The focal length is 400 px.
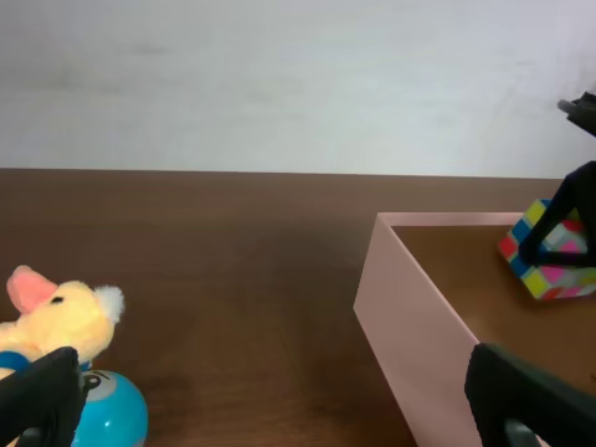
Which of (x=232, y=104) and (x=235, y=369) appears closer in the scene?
(x=235, y=369)

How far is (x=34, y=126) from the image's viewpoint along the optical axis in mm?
532

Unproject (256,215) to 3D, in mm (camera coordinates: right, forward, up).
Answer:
(-54, 518, 10)

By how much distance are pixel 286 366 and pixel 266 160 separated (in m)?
0.381

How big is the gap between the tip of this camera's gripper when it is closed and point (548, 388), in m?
0.055

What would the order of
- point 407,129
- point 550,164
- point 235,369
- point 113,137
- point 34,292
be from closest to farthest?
point 34,292 < point 235,369 < point 113,137 < point 407,129 < point 550,164

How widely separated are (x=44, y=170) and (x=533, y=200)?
75.4cm

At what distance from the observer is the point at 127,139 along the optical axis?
568 millimetres

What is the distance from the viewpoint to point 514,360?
83 mm

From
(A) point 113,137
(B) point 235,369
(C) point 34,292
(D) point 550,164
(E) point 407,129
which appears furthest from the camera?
(D) point 550,164

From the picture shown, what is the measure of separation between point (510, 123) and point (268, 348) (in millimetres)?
595

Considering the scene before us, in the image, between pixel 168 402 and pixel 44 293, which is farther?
pixel 168 402

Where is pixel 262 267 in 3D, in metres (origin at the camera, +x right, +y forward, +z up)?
(-0.038, 0.423, -0.046)

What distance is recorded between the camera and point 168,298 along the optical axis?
36.3 centimetres

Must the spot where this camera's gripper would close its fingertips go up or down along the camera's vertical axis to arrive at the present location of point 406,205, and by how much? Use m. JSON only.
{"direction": "up", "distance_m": 0.060}

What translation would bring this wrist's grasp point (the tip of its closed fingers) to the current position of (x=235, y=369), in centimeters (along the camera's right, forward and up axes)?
(-4.3, 21.1, -7.8)

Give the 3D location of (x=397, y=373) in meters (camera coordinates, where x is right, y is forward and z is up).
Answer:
(0.074, 0.301, -0.111)

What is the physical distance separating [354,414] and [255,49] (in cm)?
46.7

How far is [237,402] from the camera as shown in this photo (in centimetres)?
28.1

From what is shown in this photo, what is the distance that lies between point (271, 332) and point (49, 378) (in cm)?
27.4

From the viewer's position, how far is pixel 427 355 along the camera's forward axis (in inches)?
10.26

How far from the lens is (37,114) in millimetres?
526

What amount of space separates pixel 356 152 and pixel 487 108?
8.90 inches

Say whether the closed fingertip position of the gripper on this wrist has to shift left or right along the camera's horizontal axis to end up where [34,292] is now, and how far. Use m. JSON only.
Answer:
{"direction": "left", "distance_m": 0.158}

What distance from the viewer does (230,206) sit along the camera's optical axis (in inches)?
20.81

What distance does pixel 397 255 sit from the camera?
11.63 inches

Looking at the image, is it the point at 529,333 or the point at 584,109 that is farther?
the point at 529,333
